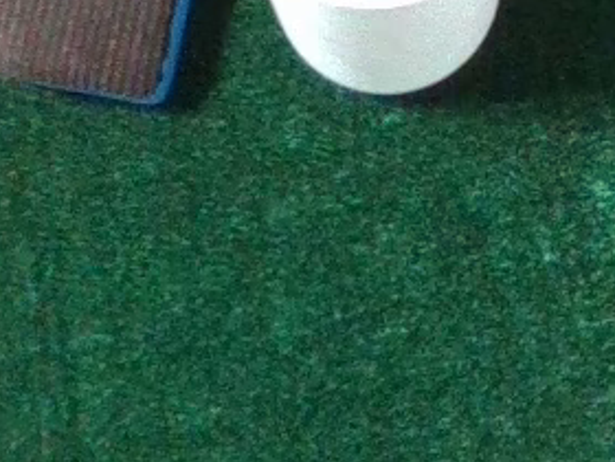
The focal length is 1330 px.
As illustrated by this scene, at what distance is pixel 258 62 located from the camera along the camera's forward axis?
0.420 m

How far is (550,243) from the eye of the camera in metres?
0.404

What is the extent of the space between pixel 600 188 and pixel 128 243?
14.6 cm

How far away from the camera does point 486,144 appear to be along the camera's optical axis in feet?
1.345

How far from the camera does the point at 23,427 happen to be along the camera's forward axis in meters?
0.408

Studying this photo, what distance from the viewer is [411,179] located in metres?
0.410

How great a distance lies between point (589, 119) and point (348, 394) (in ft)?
0.367

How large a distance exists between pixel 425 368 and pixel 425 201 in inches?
2.01

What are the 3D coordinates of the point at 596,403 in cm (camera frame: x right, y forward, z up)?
(8.6, 39.5, -5.1)

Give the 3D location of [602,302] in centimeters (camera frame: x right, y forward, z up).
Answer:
(8.9, 40.0, -2.1)

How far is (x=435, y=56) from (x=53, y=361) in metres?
0.149

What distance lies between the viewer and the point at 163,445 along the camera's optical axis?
40.4 cm

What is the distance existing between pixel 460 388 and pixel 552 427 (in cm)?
2.9

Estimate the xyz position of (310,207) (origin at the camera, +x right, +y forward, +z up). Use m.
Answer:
(0.001, 0.411, 0.007)

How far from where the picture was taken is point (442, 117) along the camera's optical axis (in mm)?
412

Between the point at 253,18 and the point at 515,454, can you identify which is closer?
the point at 515,454

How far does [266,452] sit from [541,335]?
0.089 meters

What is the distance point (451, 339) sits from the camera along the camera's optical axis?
0.402 metres

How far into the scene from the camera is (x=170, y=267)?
41.2cm
